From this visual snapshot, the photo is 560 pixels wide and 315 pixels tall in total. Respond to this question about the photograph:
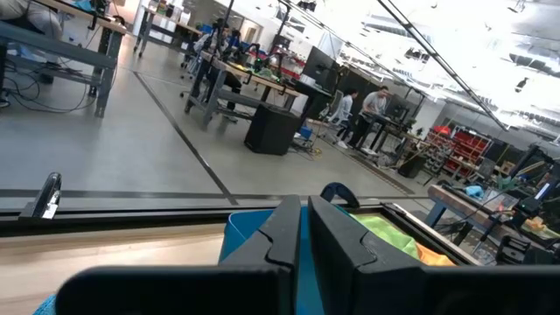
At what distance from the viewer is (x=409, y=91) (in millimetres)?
4974

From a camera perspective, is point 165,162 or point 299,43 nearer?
point 165,162

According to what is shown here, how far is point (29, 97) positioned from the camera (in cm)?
240.6

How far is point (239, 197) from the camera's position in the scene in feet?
7.687

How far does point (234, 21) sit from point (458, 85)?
3807 millimetres

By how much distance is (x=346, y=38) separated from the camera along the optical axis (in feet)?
16.208

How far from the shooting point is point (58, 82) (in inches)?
114.62

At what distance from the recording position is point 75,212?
0.318 m

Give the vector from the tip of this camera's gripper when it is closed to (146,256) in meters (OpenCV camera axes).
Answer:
(-0.167, 0.093, 0.216)

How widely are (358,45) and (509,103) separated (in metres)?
2.564

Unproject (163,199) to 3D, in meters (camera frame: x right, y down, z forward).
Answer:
(-0.796, 0.266, 1.890)

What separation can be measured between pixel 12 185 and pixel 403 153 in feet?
16.397

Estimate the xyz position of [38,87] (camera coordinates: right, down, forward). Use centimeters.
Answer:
(-227.5, -67.6, 262.1)

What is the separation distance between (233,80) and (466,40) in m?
3.721

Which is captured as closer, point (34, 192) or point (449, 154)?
point (34, 192)

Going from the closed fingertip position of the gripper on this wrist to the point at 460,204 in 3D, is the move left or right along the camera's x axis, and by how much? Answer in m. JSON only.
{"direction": "right", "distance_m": 0.873}

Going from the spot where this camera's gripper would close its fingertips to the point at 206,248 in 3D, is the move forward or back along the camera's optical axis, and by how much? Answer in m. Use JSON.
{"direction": "forward", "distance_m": 0.271}

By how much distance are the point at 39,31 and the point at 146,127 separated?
107.3 cm

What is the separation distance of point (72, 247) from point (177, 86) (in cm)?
484.4

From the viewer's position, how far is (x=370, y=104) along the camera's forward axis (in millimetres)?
4912

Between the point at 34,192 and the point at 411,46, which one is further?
the point at 411,46

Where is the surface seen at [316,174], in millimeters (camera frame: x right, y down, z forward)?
(440, 185, 3665)

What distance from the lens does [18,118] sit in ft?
6.748

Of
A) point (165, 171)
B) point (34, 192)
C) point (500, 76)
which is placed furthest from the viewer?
point (500, 76)

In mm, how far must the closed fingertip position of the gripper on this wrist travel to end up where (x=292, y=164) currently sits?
3539

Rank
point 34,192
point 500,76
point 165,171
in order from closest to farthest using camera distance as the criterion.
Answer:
point 34,192 → point 165,171 → point 500,76

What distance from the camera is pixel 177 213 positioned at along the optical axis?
399 millimetres
